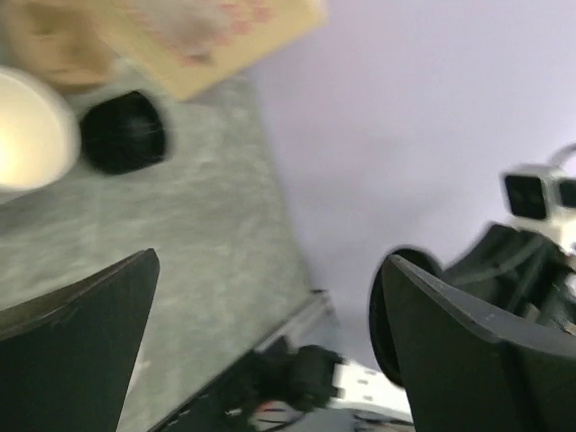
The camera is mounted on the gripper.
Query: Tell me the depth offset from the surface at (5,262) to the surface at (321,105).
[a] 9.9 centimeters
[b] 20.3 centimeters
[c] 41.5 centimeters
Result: [c]
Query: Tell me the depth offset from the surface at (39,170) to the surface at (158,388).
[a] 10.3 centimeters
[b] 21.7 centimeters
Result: [b]
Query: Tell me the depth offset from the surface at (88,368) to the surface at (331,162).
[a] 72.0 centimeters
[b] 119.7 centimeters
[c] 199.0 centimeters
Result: [a]
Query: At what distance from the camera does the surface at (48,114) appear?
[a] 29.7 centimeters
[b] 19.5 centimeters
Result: [a]
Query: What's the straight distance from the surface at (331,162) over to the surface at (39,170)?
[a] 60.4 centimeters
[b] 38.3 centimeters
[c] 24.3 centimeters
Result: [a]
